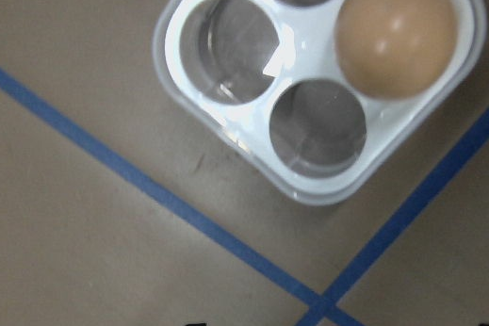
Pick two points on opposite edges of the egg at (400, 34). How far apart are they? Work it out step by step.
True size ≈ 4.1 cm
Opposite edges: (334, 34), (458, 34)
Apparent size = 458 - 334 = 124 px
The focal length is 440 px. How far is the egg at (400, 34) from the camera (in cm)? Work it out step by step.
Depth = focal length * true size / apparent size = 440 * 4.1 / 124 = 14.5 cm
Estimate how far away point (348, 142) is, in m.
0.202
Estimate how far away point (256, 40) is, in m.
0.196
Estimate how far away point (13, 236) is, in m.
0.267
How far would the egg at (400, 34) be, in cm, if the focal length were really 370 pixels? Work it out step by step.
Depth = focal length * true size / apparent size = 370 * 4.1 / 124 = 12.2 cm
